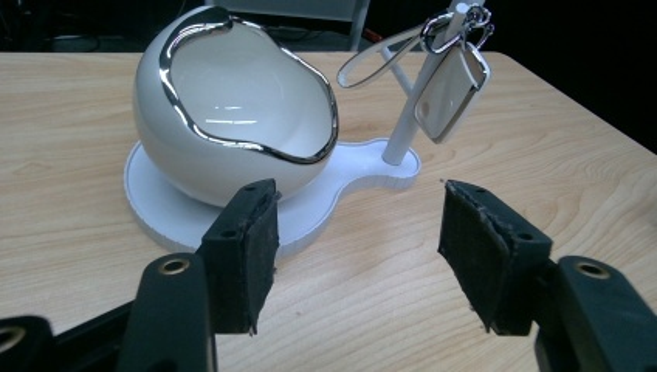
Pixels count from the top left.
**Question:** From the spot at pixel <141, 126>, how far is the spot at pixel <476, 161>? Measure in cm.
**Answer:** 33.2 centimeters

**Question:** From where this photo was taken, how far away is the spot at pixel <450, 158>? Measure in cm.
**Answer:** 37.4 centimeters

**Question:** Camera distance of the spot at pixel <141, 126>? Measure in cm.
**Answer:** 19.3 centimeters

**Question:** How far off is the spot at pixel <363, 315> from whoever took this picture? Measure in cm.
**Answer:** 22.8 centimeters

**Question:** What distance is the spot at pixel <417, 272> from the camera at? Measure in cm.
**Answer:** 26.1 centimeters

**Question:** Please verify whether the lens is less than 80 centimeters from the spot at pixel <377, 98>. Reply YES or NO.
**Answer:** YES

